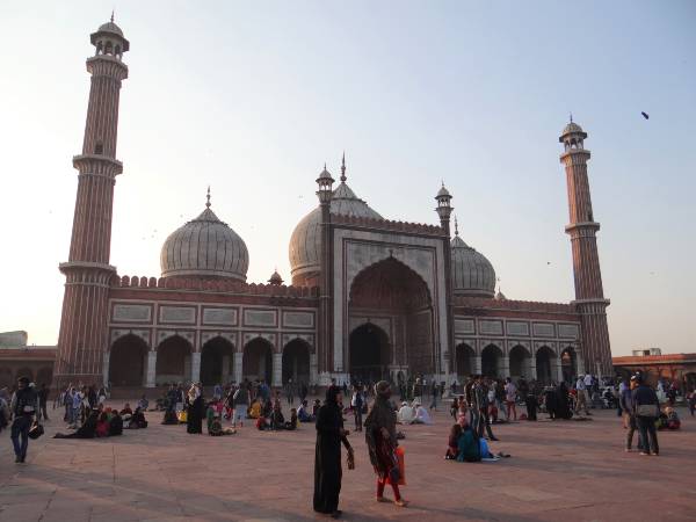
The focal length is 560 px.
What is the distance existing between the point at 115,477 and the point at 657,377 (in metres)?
36.5

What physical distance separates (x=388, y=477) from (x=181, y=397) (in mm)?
15674

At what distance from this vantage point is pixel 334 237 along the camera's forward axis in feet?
84.6

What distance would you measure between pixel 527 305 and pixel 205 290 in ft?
59.3

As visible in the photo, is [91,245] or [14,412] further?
[91,245]

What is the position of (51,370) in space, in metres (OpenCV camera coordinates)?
(-15.54, 5.75, 29.12)

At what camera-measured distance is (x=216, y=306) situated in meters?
24.5

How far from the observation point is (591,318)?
31.9 m

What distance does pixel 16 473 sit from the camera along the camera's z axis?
20.6 feet

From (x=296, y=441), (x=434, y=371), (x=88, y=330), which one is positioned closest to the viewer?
(x=296, y=441)

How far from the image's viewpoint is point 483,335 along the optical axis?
29734 millimetres

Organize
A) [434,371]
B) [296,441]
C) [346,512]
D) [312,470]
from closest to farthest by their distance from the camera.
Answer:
[346,512] < [312,470] < [296,441] < [434,371]

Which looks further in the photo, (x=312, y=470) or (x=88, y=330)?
(x=88, y=330)

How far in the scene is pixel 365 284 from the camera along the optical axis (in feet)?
94.4

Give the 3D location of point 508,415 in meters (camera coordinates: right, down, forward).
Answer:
(3.79, 3.65, 13.10)

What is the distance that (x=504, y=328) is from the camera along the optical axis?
3045 centimetres

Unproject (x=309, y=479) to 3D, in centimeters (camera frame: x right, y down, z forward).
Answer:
(-41, 230, 584)

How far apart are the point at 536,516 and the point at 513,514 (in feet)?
0.57

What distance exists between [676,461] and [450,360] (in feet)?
66.6

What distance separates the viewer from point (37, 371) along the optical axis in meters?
29.0

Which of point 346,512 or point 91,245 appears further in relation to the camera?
point 91,245

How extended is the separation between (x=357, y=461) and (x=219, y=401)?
325 inches

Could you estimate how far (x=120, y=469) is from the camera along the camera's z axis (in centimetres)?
654
